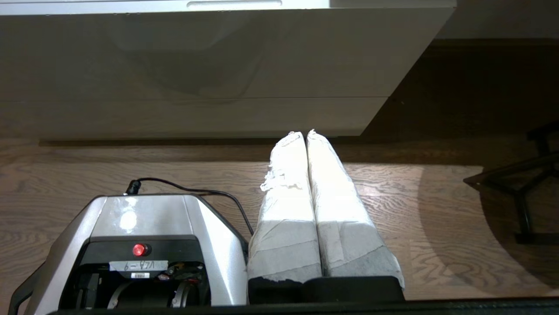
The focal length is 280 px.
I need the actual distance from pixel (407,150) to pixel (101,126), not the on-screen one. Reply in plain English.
I'd say 89.2 cm.

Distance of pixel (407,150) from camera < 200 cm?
Yep.

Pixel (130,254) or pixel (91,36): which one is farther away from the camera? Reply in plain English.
Looks like pixel (130,254).

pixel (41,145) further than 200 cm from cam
Nope.

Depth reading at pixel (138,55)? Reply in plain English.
That's 43.5 cm.

